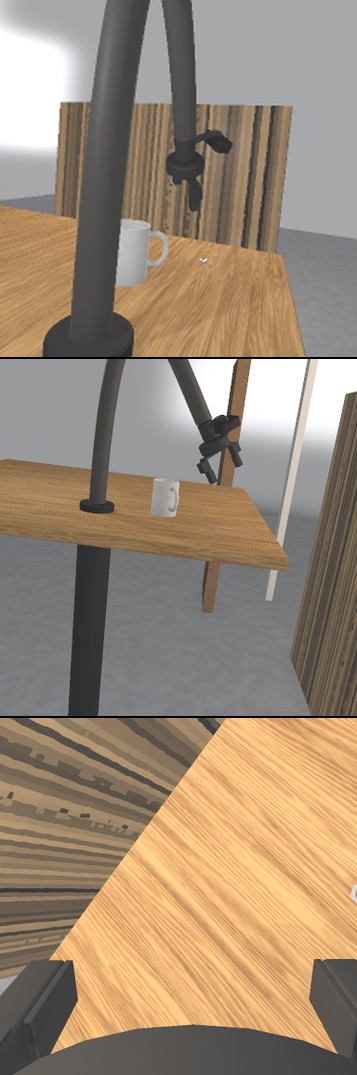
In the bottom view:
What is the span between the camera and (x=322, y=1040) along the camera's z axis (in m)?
0.223

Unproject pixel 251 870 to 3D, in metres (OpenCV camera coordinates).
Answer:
(0.053, -0.019, 0.245)

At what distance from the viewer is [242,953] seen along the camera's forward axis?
0.818 ft

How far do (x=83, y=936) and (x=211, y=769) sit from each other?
18.9 cm

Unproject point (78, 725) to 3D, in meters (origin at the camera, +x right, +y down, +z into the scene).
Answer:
(-0.169, -0.291, 0.589)

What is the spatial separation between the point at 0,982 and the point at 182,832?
170.1cm

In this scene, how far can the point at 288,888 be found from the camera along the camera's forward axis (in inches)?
9.17

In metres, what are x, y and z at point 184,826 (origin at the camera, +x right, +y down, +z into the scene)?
(0.004, -0.056, 0.272)

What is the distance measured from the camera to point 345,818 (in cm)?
21.5

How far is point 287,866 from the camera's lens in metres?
0.233

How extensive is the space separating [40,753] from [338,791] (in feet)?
1.715

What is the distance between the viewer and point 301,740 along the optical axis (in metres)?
0.227

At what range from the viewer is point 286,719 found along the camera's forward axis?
232 mm

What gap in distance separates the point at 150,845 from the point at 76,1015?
0.587 ft

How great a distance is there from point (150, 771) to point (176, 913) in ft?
1.966

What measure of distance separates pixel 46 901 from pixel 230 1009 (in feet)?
2.451

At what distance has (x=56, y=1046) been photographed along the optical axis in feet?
1.132

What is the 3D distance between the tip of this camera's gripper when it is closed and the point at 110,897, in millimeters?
202

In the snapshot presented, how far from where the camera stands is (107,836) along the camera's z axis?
86.3cm
